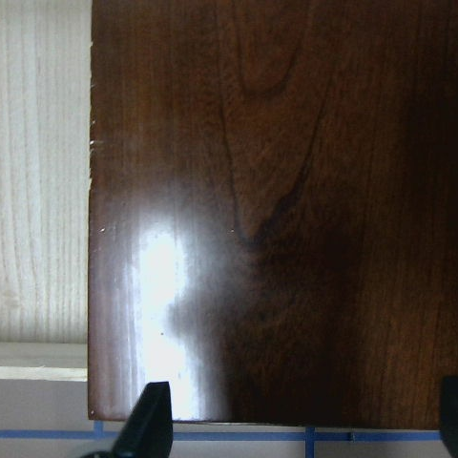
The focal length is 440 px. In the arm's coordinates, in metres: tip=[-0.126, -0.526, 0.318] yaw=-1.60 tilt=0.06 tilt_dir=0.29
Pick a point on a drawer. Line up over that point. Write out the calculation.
Drawer: pixel (31, 191)
Where the gripper would land: (292, 323)
Offset right in the image ≈ -0.263 m
Offset up in the image ≈ 0.086 m
Image right, in the arm's axes = (cos(yaw), sin(yaw)) = (cos(-1.60), sin(-1.60)) = (-0.029, -1.000)
Image up, in the arm's axes = (-sin(yaw), cos(yaw)) = (1.000, -0.029)
Move = offset right · image right + offset up · image up = -0.263 · (-0.029, -1.000) + 0.086 · (1.000, -0.029) = (0.094, 0.261) m
New position = tip + move = (-0.126, -0.526) + (0.094, 0.261) = (-0.032, -0.265) m
Distance to move = √(0.094² + 0.261²) = 0.277 m
Lined up to begin with (within 0.02 m)? 0.277 ≥ 0.02, so no
